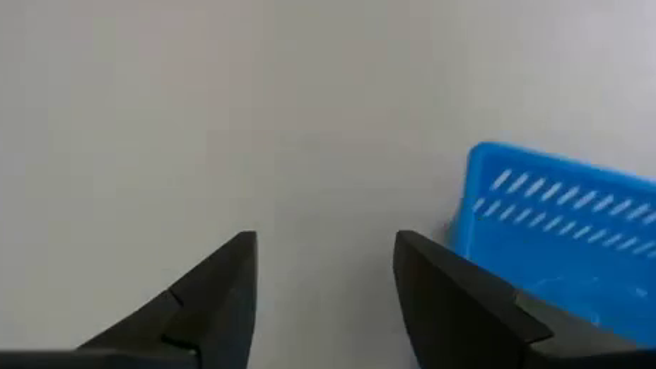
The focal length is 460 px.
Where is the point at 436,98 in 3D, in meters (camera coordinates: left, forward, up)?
(-0.059, 0.259, 0.048)

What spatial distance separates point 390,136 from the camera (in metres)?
0.249

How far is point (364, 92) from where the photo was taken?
25.7cm

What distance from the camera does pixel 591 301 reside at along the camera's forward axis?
22.1 cm

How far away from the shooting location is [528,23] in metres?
0.282

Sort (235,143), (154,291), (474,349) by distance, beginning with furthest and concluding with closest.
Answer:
(235,143) > (154,291) > (474,349)

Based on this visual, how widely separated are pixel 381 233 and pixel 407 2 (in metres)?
0.146

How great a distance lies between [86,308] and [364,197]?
0.466 ft

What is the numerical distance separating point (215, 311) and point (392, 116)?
200mm

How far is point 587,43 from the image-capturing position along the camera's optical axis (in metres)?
0.280

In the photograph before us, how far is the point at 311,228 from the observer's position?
227 mm

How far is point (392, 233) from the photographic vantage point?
0.228 m

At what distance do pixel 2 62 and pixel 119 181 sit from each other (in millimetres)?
107

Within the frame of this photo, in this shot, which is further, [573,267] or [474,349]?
[573,267]

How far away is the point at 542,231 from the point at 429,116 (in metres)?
0.080

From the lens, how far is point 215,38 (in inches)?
10.37

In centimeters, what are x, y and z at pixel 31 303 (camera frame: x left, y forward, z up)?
(13.8, 20.5, -5.5)

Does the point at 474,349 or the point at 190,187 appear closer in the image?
the point at 474,349

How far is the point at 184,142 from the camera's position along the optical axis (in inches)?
9.43

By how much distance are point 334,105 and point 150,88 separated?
0.337 feet

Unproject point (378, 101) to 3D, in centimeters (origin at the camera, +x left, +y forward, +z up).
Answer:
(-2.7, 25.6, 4.6)

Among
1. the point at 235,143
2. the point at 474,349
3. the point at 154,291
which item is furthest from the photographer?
the point at 235,143

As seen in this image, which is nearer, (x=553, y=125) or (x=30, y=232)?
(x=30, y=232)
